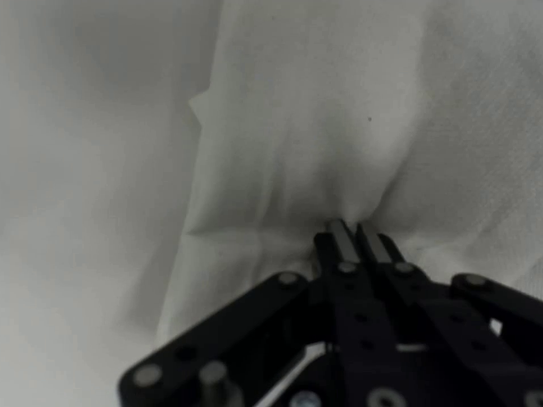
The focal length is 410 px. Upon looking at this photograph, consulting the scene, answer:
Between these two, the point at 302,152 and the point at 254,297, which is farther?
the point at 302,152

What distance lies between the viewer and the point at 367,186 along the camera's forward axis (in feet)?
0.519

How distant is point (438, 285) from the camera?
124 millimetres

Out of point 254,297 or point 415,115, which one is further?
point 415,115

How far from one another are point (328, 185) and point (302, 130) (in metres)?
0.023

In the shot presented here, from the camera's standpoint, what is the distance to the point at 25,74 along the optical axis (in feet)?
0.517

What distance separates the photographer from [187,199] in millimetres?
171

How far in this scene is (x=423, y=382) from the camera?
0.277ft

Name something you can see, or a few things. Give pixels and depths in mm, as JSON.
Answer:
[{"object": "cloth", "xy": [317, 113], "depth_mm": 152}]

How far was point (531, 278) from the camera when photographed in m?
0.175

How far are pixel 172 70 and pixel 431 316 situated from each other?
12.3cm

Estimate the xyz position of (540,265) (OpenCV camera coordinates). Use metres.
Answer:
(0.113, 0.026, 0.174)

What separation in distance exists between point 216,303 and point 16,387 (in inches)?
4.61

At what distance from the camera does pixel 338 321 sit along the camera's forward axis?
0.319 ft

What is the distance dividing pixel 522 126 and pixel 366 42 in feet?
0.210

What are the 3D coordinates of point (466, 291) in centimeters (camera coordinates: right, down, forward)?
(5.6, 2.5, 11.8)

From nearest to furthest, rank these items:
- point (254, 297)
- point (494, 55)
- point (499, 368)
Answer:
1. point (499, 368)
2. point (254, 297)
3. point (494, 55)

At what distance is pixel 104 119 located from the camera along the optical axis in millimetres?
162
